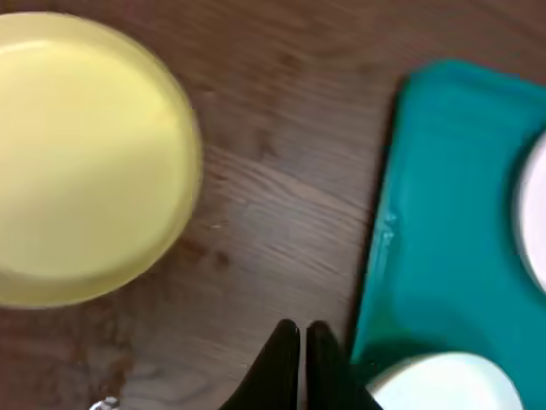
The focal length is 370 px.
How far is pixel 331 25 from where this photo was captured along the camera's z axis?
28.7 cm

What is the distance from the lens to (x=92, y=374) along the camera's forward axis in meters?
0.262

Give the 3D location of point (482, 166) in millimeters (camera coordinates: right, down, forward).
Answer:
(175, -32, 294)

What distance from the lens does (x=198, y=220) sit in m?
0.272

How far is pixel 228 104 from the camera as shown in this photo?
0.277 meters

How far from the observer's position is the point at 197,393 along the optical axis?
26.9 centimetres

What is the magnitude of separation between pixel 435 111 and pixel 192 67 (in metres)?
0.192

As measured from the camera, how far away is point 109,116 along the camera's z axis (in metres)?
0.255

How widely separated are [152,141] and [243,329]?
148 millimetres

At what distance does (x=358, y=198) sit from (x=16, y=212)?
0.234 m

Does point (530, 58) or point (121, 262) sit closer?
point (121, 262)

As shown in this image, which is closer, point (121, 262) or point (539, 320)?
point (121, 262)

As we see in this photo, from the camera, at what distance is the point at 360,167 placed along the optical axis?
0.286m

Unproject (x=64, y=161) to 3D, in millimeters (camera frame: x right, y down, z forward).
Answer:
(-137, -29, 253)

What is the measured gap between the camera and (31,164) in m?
0.252

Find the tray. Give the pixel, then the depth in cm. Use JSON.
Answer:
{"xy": [451, 228], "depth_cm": 29.0}

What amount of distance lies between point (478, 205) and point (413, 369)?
0.142m
